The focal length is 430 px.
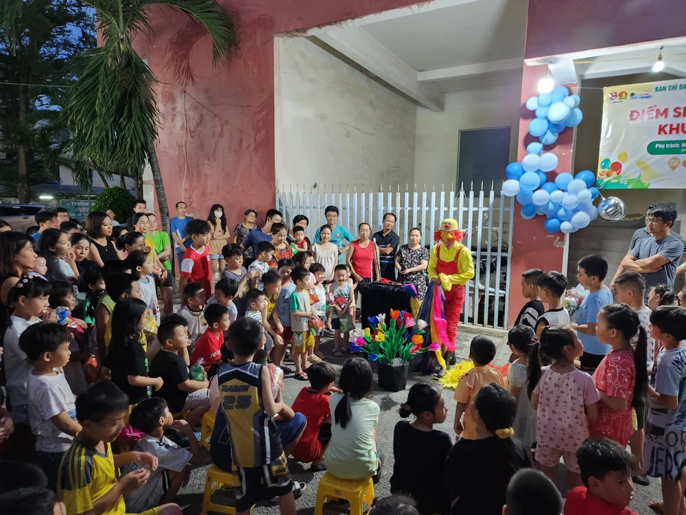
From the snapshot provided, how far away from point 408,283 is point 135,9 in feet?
22.0

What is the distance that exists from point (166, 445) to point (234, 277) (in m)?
2.25

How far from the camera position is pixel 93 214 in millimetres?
4723

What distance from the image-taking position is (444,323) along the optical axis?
4.70 m

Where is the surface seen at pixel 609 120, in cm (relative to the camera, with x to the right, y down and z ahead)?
(344, -177, 555)

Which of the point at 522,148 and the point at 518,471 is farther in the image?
the point at 522,148

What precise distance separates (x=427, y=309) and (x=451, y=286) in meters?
0.37

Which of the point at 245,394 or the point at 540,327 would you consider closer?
the point at 245,394

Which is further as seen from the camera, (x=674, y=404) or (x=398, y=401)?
(x=398, y=401)

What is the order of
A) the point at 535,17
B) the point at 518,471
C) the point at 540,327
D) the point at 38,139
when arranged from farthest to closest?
the point at 38,139 → the point at 535,17 → the point at 540,327 → the point at 518,471

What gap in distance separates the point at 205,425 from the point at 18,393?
1098 mm

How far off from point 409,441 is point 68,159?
67.1ft

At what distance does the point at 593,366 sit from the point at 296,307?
2639 millimetres

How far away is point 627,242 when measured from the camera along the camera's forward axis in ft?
24.4

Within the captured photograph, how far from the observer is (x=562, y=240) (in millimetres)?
5629

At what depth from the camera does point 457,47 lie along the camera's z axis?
920 cm

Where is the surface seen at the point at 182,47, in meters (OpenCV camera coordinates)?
(-3.20, -4.19, 8.61)

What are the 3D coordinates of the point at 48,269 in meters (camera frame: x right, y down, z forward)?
(-2.76, 0.11, 4.04)

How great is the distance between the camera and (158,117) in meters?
9.22

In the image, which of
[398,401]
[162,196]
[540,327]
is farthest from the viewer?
[162,196]

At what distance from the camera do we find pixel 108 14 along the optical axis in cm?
703

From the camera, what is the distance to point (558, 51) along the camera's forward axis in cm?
553

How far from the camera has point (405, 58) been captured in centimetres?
1007
